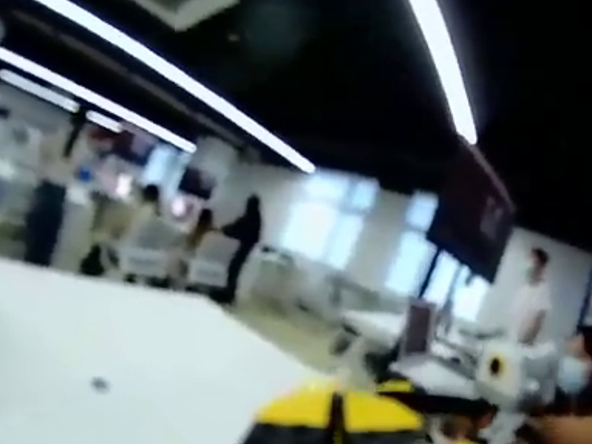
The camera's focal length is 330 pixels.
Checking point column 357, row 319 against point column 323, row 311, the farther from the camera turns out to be point column 323, row 311.
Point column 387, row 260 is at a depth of 4.34 m.
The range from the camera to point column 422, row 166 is 4.39 m.
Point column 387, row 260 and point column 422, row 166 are 1.47 m apart.
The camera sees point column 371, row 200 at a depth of 4.79 m.
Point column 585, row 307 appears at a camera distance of 2.63 m.
